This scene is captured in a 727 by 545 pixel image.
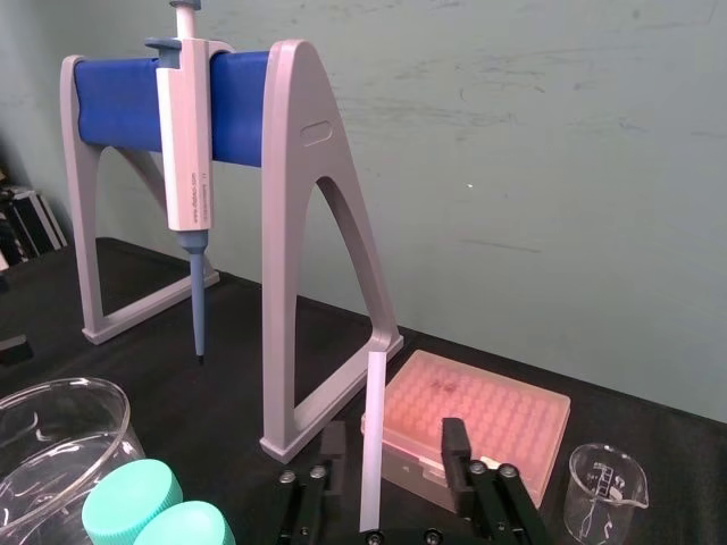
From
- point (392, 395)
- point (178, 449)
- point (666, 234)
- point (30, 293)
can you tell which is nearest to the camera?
point (392, 395)

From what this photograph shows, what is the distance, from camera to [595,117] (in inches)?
20.50

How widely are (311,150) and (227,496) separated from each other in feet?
0.791

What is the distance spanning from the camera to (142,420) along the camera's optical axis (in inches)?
14.80

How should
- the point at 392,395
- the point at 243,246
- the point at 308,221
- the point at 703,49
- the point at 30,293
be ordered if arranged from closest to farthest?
the point at 392,395
the point at 703,49
the point at 30,293
the point at 308,221
the point at 243,246

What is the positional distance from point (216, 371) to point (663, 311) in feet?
1.829

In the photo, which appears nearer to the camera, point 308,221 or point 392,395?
point 392,395

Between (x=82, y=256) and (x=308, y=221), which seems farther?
(x=308, y=221)

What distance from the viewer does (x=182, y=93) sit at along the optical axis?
10.79 inches

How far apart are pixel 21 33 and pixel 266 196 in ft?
4.116

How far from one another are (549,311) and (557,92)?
1.019ft

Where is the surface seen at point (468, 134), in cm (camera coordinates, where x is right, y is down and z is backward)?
(13.7, -19.9, -61.0)

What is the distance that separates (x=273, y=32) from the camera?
698 mm

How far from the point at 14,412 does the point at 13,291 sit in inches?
18.11

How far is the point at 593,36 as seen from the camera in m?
0.486

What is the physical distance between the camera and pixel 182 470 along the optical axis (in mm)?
330

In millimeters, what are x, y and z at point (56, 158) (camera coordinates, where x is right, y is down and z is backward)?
(-911, -355, -1296)

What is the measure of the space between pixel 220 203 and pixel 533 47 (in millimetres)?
675

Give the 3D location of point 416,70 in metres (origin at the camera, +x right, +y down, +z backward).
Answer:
(0.066, -0.285, -0.607)

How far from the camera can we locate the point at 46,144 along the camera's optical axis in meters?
1.288

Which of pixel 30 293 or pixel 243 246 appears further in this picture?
pixel 243 246

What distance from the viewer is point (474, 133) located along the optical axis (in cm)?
60.6

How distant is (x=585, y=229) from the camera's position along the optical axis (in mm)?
587
